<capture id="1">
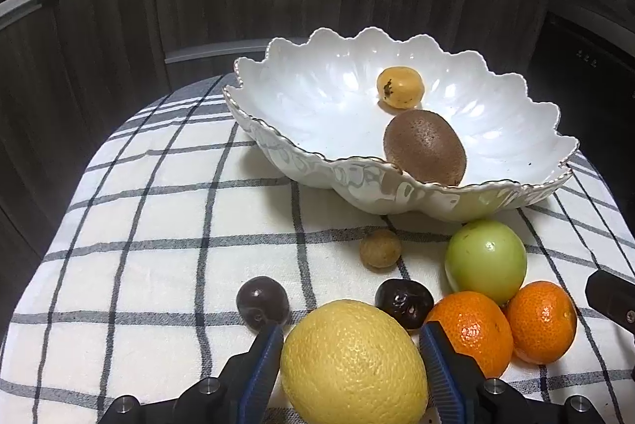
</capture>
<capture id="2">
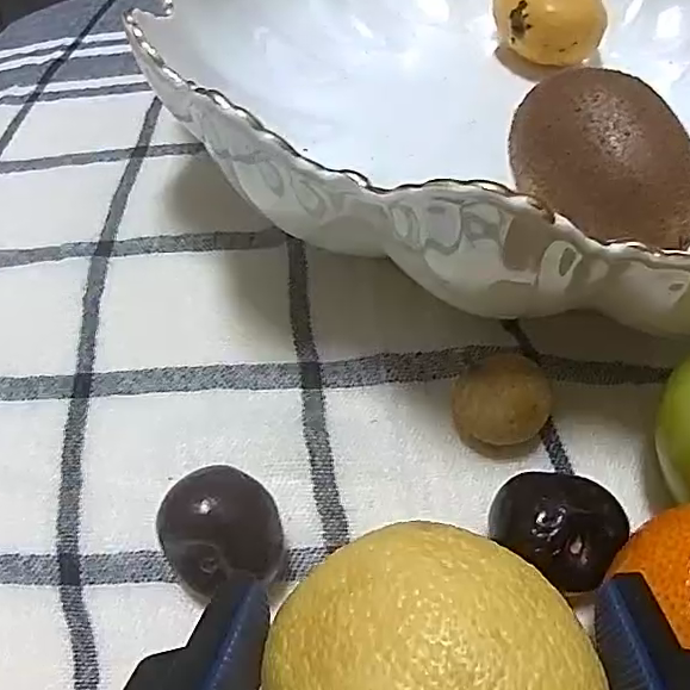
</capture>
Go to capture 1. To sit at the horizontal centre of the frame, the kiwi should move left.
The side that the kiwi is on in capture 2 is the right.
